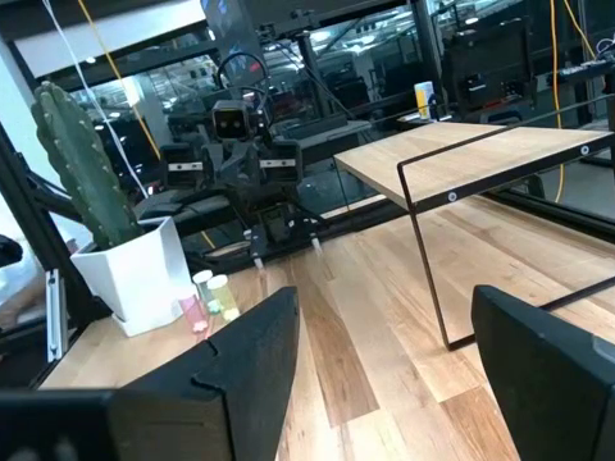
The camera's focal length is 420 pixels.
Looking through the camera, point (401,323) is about 43 cm away.
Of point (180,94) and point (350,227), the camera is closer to point (350,227).
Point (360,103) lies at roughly 352 cm from the camera.
